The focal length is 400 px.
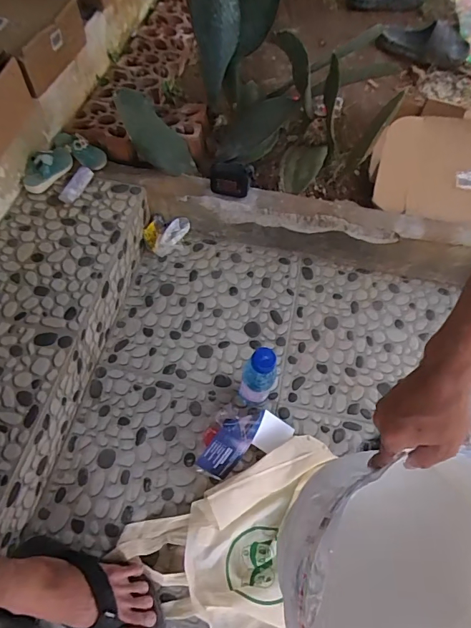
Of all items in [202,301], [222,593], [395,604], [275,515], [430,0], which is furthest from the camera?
[430,0]

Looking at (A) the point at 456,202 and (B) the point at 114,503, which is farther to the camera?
(A) the point at 456,202

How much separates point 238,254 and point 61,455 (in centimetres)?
64.5

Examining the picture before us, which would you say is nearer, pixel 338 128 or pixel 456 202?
pixel 456 202

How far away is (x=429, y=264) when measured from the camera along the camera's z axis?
1037 mm

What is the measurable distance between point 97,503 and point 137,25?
5.099 feet

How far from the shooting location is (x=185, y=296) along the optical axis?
40.49 inches

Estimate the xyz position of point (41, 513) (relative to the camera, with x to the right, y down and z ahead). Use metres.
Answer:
(-0.374, 0.384, 0.769)

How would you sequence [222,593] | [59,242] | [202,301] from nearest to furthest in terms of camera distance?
[222,593], [59,242], [202,301]

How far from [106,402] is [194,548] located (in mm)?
347

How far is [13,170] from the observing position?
936 mm

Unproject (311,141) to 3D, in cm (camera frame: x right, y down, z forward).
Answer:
(23.0, -51.9, 120.4)

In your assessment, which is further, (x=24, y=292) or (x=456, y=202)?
(x=456, y=202)

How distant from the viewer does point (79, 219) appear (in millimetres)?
944

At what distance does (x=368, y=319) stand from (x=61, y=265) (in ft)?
2.433

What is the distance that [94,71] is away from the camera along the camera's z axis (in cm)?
127.1

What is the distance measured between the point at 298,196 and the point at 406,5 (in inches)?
46.76

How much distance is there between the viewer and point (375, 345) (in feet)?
3.221

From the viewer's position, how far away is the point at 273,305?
102.3 centimetres

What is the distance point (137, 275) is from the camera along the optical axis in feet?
3.459

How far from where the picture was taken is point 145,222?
1.084m

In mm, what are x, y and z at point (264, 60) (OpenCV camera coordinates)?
(97, -853, 1342)

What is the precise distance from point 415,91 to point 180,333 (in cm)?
125.5
